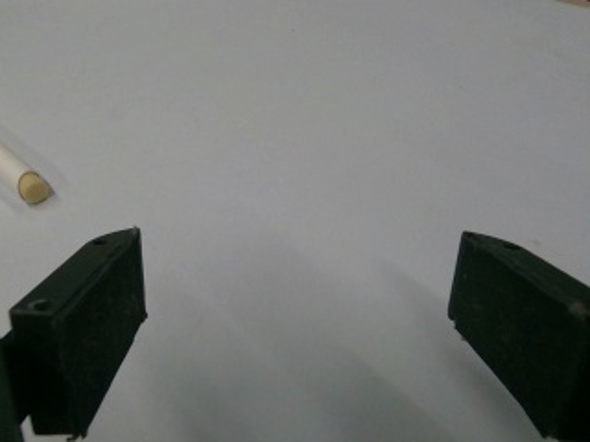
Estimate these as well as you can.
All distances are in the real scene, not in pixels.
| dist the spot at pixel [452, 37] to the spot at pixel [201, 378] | 266 millimeters |
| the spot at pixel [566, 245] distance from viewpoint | 155 millimeters |
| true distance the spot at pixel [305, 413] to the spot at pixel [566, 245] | 115 millimeters |
